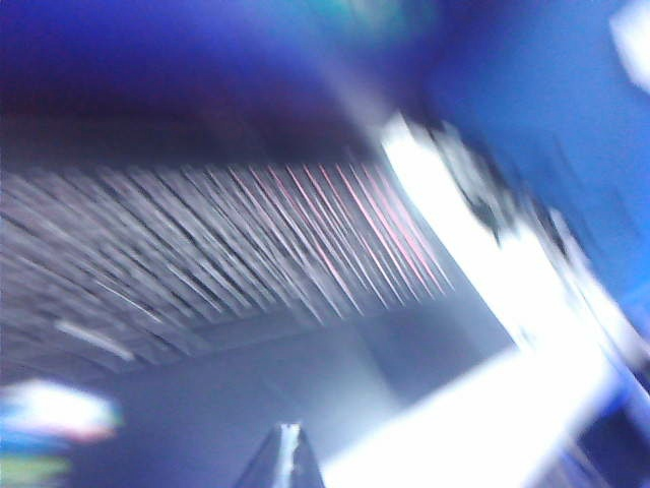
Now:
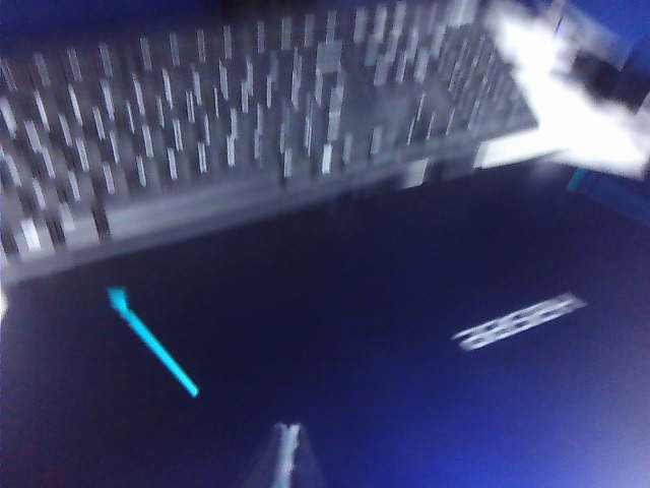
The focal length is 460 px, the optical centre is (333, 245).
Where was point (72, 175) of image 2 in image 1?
out of view
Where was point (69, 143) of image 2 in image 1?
out of view
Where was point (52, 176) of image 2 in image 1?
out of view
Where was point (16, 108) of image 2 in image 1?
out of view
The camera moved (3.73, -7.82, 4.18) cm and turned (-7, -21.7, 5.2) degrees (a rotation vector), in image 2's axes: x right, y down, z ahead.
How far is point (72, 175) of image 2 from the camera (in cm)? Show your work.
Match in image 1: out of view, so can't triangulate
Estimated depth ≈ 26.3 cm
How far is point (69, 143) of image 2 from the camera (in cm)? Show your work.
Match in image 1: out of view, so can't triangulate
Estimated depth ≈ 26.9 cm
